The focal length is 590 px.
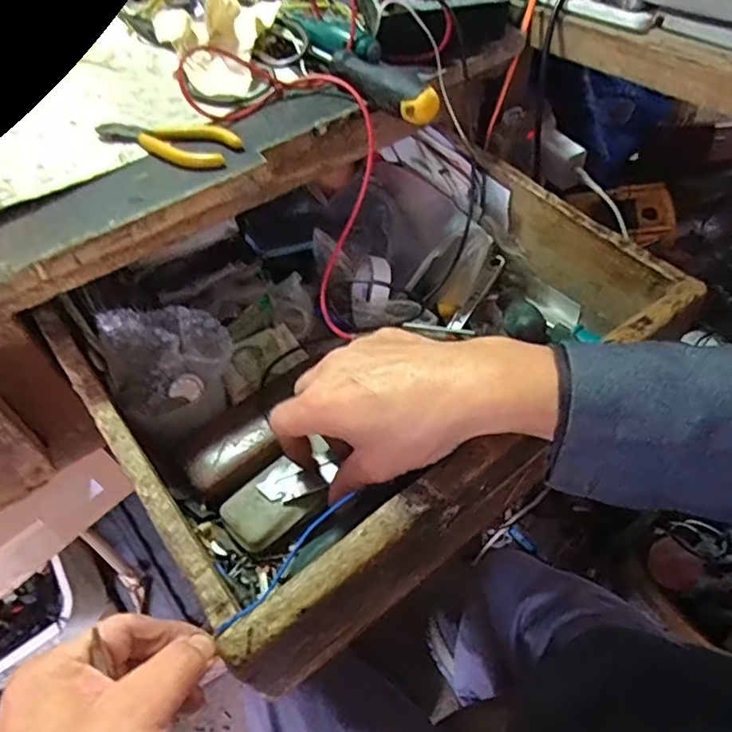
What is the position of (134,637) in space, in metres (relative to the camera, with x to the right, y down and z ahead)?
(-0.110, 0.129, 0.282)

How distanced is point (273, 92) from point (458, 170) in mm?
179

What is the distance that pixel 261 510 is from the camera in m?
0.406

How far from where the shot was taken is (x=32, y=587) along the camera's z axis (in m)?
0.727

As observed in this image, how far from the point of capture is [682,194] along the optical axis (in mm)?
828

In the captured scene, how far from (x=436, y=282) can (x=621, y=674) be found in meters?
0.346

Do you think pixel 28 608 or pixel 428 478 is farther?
pixel 28 608

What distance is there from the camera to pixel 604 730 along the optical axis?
430mm

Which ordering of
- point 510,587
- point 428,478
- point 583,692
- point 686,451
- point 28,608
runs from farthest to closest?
point 28,608
point 510,587
point 583,692
point 428,478
point 686,451

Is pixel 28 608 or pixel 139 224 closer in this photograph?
pixel 139 224

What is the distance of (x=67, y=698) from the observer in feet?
0.770

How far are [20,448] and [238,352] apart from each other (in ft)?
0.583

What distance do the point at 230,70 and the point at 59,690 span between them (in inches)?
16.40

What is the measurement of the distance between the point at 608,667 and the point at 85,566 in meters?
0.609

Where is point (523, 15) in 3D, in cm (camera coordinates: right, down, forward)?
(14.1, -31.3, 53.0)

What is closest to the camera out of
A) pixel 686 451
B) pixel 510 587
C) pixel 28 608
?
pixel 686 451

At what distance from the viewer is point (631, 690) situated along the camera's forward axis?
1.473 ft

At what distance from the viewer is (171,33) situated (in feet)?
1.516

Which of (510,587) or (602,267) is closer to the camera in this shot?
(602,267)

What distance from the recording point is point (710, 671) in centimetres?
45.3

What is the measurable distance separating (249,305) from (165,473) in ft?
0.515

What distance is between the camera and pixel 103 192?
1.276ft

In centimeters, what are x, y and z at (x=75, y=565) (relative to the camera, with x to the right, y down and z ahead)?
(-36.1, 24.8, 73.7)
